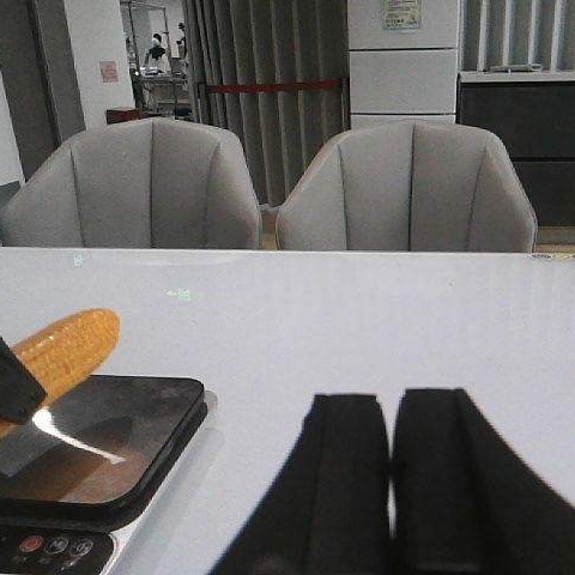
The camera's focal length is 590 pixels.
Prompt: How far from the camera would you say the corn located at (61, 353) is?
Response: Maybe 373 mm.

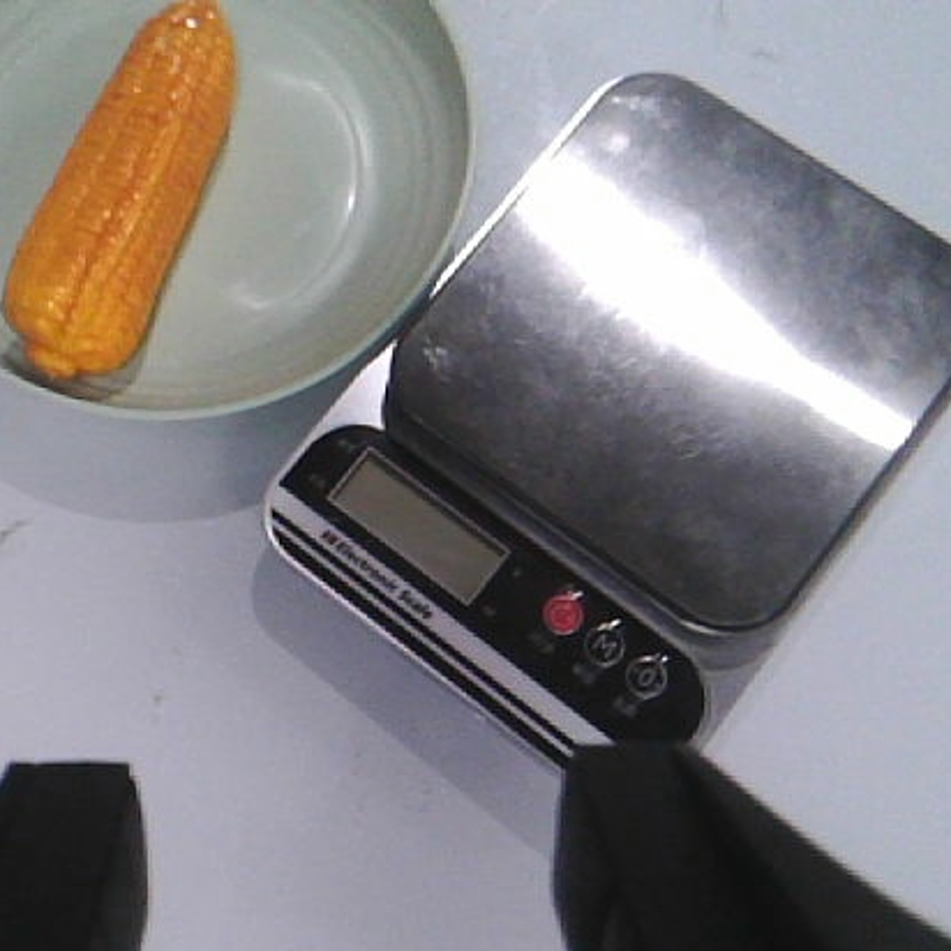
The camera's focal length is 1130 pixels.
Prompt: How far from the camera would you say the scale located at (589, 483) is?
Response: Maybe 329 mm.

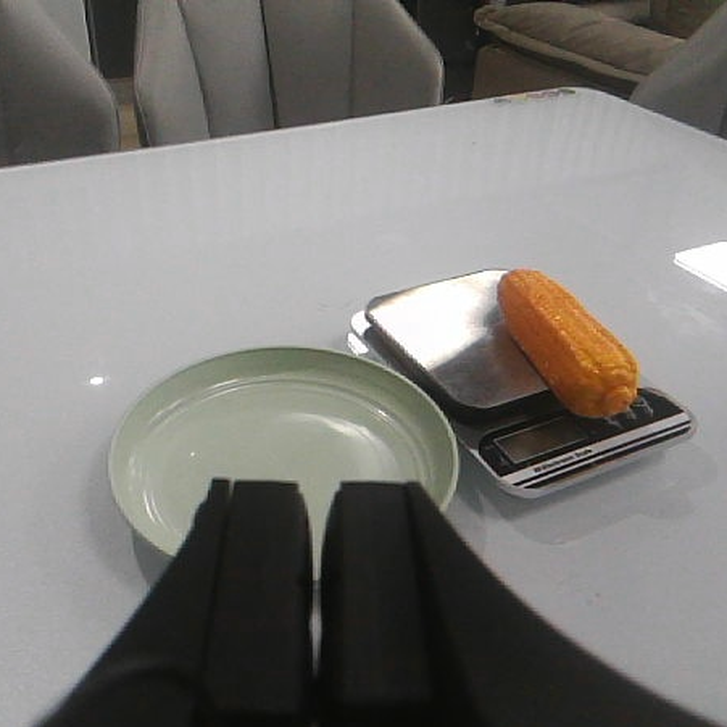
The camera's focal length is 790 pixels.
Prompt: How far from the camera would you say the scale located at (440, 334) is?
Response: Maybe 536 mm.

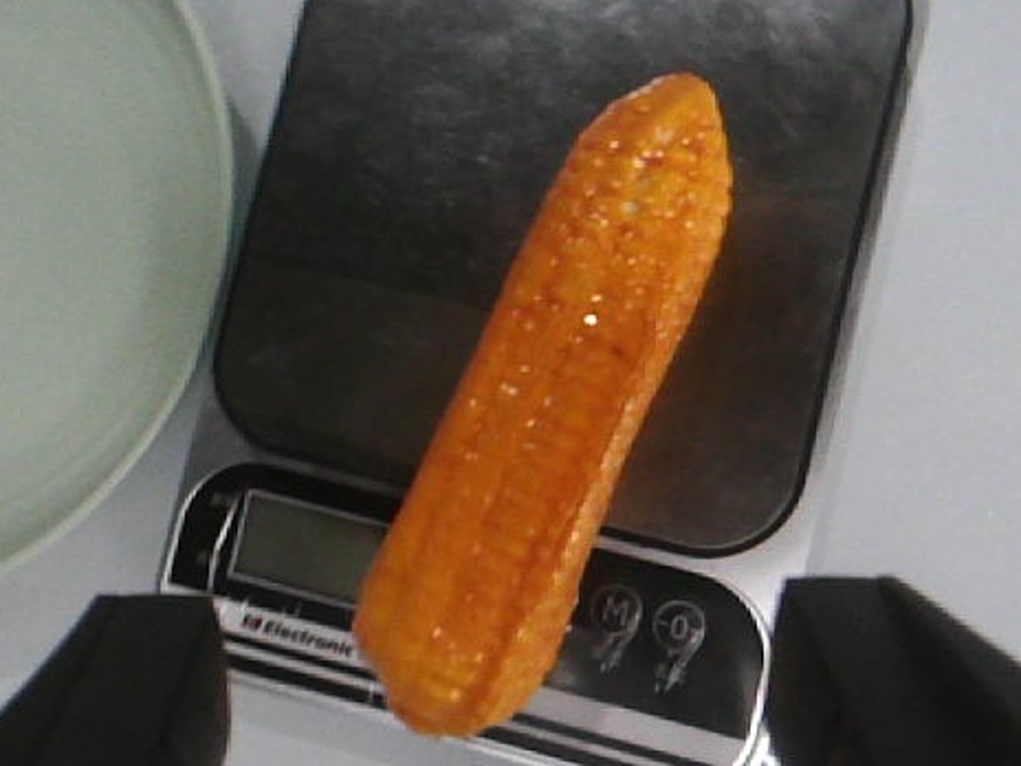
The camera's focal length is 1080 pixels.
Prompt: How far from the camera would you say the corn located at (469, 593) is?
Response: Maybe 202 mm.

